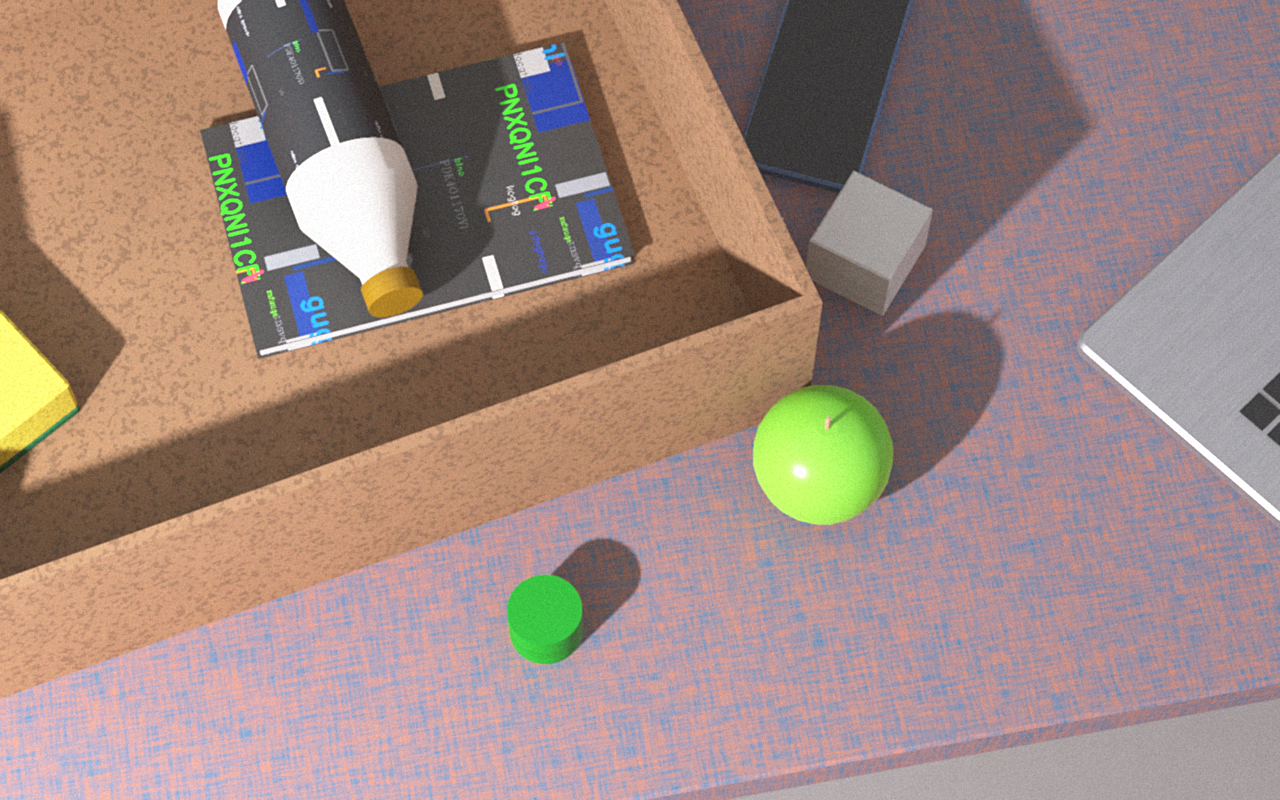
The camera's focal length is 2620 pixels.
**Question:** does the cylinder at x=545, y=619 exceed 60 centimeters in distance from the camera
Answer in JSON.
**Answer:** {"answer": true}

**Question:** In this picture, how far from the camera is the spot at x=836, y=93, in centimetres? A rough figure will do. Answer in JSON.
**Answer:** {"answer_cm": 148}

**Question:** What distance separates the block at x=868, y=242 from the camera, in centimetres? A rough figure will do. Answer in JSON.
**Answer:** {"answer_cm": 140}

